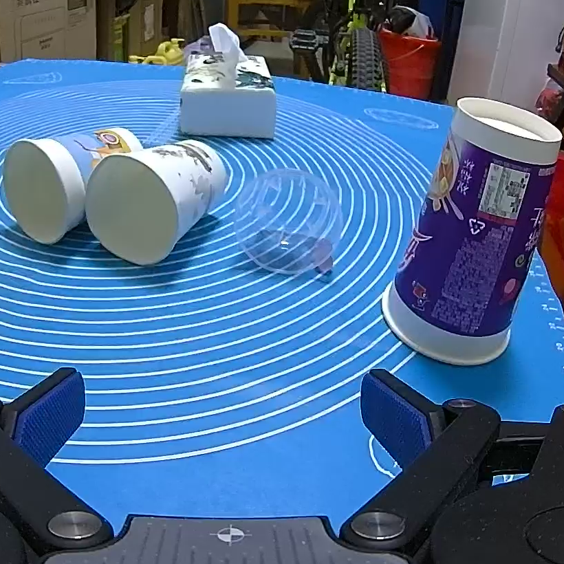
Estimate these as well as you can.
**Find the purple paper cup in the image. Is the tissue box at (x=228, y=97) to the right or left of it?**
left

**Is the tissue box at (x=228, y=97) narrower than a width of 44 millimeters? Yes or no?**
no

**with the purple paper cup as reference, is the tissue box at (x=228, y=97) up or down in the image**
up

**Against the purple paper cup as a reference, what is the depth of the tissue box at (x=228, y=97) relative to the camera? Answer farther or closer.**
farther

